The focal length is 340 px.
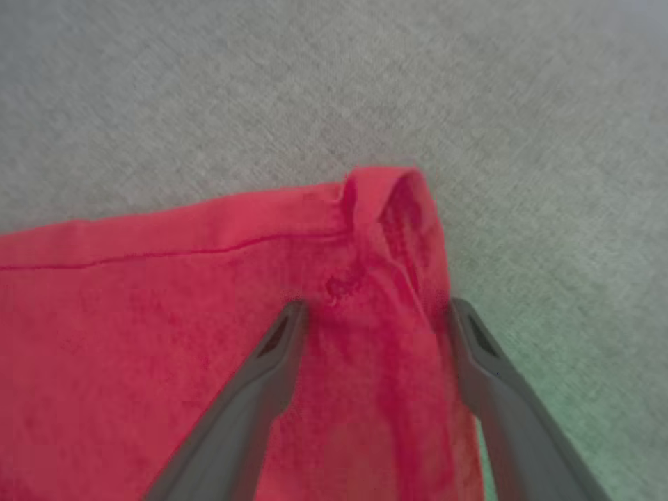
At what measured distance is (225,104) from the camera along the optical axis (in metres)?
0.12

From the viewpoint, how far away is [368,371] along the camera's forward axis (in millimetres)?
105

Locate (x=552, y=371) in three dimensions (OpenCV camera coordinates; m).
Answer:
(0.073, 0.041, 0.108)

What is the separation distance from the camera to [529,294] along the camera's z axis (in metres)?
0.11

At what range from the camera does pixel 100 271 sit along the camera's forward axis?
0.368ft

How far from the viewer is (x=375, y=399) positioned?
104 millimetres

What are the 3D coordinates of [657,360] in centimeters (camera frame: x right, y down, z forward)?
(11.3, 3.8, 10.7)

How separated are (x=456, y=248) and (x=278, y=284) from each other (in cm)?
6.0

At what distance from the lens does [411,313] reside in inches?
4.00

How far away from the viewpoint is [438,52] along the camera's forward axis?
0.12 meters

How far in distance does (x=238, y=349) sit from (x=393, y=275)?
52 millimetres

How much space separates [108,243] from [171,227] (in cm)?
2.0

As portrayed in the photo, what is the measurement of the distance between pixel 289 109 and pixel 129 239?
67 millimetres

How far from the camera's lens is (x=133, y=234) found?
0.11 m

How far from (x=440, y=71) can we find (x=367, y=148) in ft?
0.13

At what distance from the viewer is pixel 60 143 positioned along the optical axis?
12.4 cm

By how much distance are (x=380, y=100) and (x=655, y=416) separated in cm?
14.6

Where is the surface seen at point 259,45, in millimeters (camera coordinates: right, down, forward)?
(-27, -73, 125)
